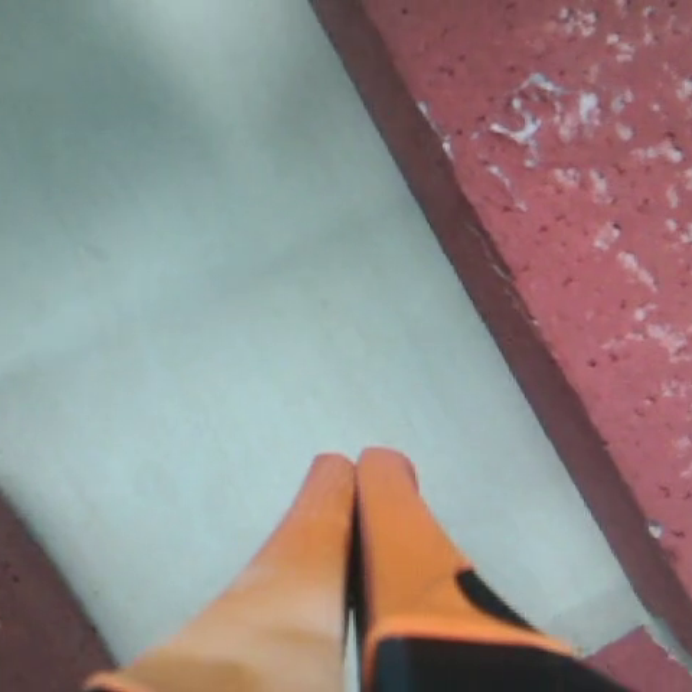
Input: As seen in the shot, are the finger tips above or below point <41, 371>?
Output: below
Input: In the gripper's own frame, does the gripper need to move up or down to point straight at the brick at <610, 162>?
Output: up
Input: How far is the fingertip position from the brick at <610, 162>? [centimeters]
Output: 7.8 cm
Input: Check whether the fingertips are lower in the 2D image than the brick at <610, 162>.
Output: yes
